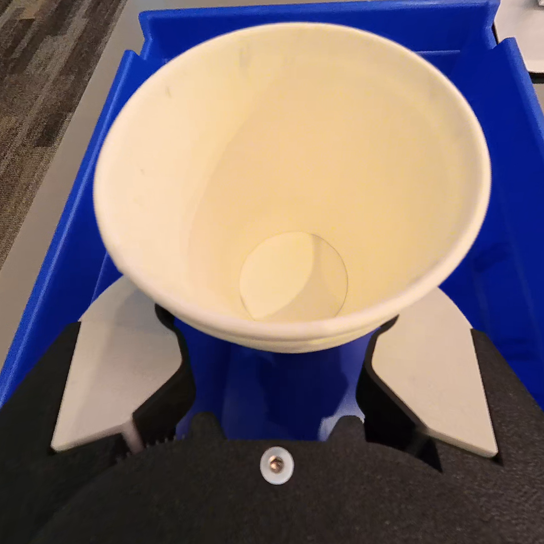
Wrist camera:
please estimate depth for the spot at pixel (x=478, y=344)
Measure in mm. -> 78 mm
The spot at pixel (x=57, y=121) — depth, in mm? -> 1375 mm
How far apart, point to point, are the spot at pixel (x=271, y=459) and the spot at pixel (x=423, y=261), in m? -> 0.057 m
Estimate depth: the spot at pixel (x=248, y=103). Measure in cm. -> 10.1 cm
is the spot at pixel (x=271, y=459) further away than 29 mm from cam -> yes
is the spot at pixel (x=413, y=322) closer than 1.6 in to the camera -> no
